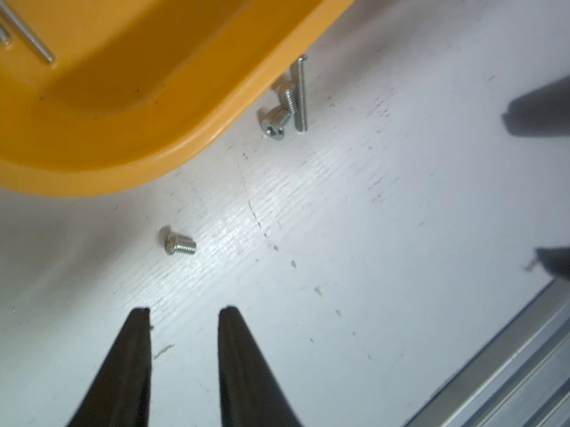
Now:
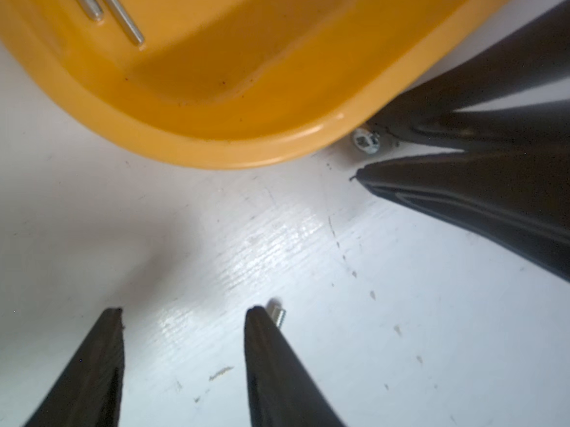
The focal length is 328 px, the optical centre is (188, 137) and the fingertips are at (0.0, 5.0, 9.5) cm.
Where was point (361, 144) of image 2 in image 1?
[270, 133]
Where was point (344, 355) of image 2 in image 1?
[272, 319]
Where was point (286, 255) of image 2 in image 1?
[213, 240]
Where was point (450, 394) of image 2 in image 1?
[366, 337]
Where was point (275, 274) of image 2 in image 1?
[204, 258]
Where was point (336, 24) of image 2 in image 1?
[239, 23]
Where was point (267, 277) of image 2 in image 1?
[197, 262]
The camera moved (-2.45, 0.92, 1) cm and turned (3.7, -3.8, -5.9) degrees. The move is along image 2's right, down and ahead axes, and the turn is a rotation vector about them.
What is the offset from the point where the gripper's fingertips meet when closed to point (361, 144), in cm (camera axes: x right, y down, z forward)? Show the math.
Match in image 1: (270, 133)
Lens distortion: small
With the camera's turn undone = (270, 133) rotated by (-3.7, 3.8, 5.9) degrees = (293, 164)
Disparity in x = 293 − 361 = -68 px
Pixels from centre = 293 − 188 = 105 px
Depth = (focal length × move right − pixels from centre × move ahead) ÷ disparity = (328 × (-2.45) − 105 × 1) ÷ (-68) = (-803.6 − 105) ÷ (-68) = -908.6 ÷ (-68) = 13.4 cm
Right of the camera = (x − centre x) × depth ÷ focal length = (361 − 188) × 13.4 ÷ 328 = 7.1 cm
Down from the camera = (y − centre y) × depth ÷ focal length = (144 − 137) × 13.4 ÷ 328 = 0.3 cm
From the fingertips = (right, down, depth) − fingertips = (7.1, 0.3, 13.4) − (0.0, 5.0, 9.5) = (7.1, -4.7, 3.9) cm
Would the fingertips close on that exact spot? no
